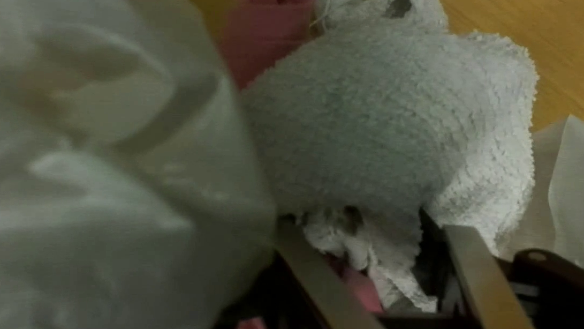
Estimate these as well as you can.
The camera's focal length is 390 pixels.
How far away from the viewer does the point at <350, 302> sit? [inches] 3.5
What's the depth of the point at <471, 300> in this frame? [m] 0.095
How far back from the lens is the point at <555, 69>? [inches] 9.0
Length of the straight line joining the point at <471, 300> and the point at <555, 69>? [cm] 19.1
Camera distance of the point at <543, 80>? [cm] 23.0
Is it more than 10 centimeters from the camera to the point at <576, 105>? Yes
